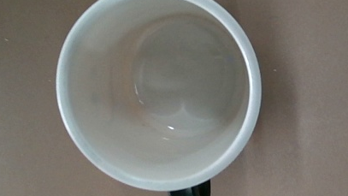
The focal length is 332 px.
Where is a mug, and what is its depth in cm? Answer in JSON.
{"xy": [159, 84], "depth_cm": 23.5}
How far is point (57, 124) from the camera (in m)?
0.244
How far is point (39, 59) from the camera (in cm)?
23.8
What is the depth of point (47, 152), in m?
0.248
